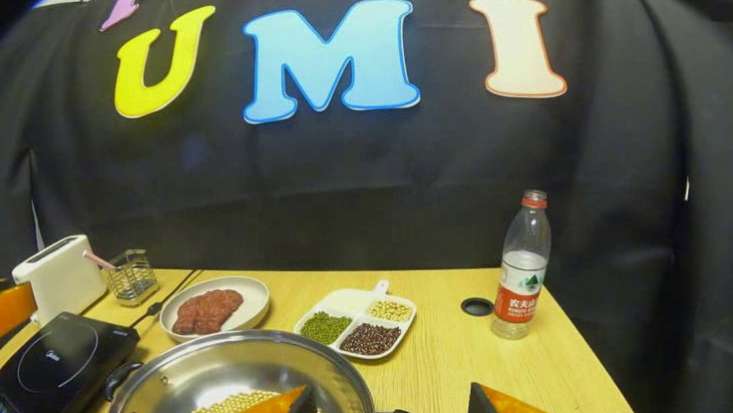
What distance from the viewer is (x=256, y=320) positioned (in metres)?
0.46

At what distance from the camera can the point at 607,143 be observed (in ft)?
1.71

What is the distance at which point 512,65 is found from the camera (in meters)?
0.54

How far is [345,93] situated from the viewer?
23.70 inches

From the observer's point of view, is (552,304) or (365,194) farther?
(365,194)

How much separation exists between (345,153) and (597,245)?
0.59 metres

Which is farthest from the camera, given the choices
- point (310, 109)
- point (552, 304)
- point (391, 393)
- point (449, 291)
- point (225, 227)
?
point (225, 227)

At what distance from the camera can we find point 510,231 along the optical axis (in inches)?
15.07

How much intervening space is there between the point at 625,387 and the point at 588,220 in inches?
22.80

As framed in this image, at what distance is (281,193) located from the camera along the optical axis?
0.67 m

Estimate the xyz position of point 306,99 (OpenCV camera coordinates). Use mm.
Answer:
(-122, -249, 613)

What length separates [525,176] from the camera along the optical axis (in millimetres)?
587

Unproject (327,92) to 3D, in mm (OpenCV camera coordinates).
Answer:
(-80, -261, 605)

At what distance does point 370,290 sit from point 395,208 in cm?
20.2

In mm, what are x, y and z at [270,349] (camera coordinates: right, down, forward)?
(-115, 181, 323)

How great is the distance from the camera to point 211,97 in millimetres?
628

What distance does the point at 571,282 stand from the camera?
0.60m

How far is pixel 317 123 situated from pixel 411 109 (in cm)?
18.5

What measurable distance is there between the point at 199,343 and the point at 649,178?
88.1 centimetres

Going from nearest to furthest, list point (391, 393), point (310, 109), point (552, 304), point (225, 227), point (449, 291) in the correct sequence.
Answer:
1. point (391, 393)
2. point (552, 304)
3. point (449, 291)
4. point (310, 109)
5. point (225, 227)

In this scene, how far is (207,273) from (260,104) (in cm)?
45.5

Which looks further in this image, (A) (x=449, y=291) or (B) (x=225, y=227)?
(B) (x=225, y=227)

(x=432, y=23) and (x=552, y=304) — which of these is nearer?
(x=552, y=304)
